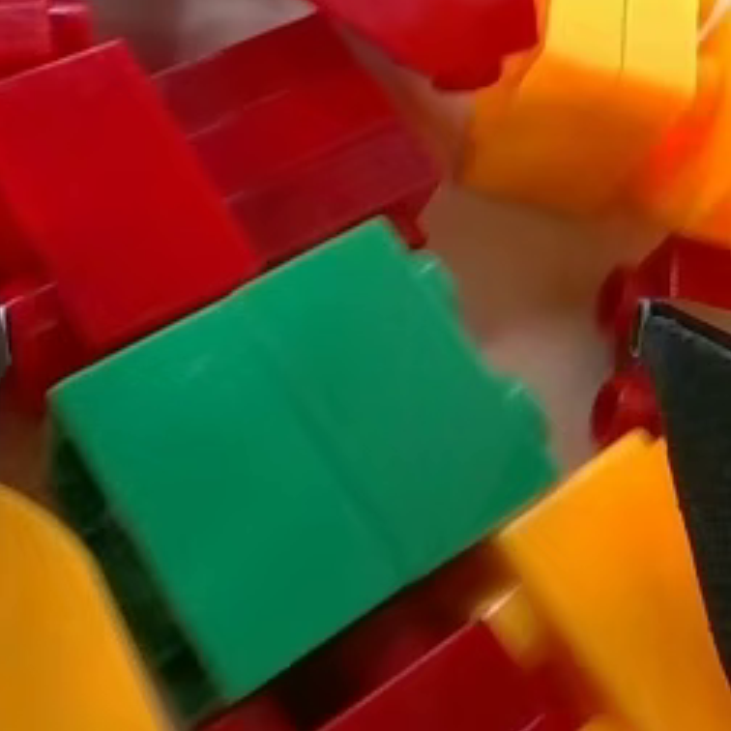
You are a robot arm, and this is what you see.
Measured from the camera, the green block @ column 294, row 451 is four inches away.
